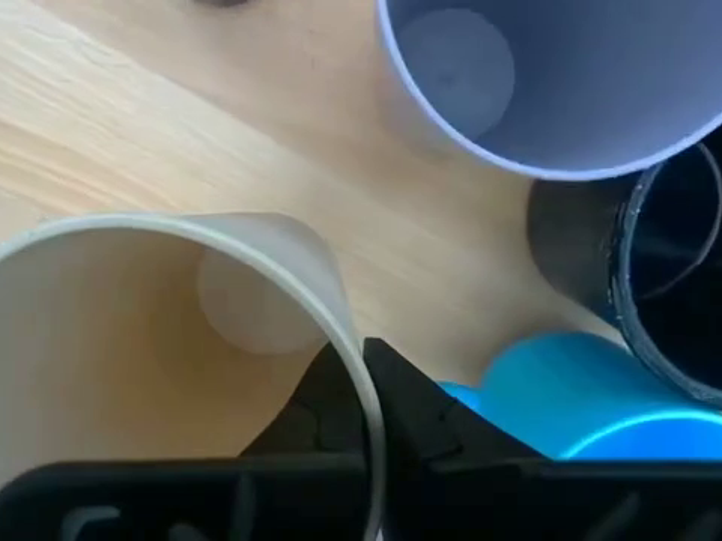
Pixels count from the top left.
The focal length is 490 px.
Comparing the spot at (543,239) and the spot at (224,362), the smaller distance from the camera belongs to the spot at (224,362).
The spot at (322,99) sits 0.213 m from the camera.
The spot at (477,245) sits 0.229 m from the camera.
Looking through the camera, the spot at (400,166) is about 0.220 m away.
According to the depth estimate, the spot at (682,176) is 0.224 m from the camera.
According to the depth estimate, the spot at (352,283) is 0.231 m from the camera.
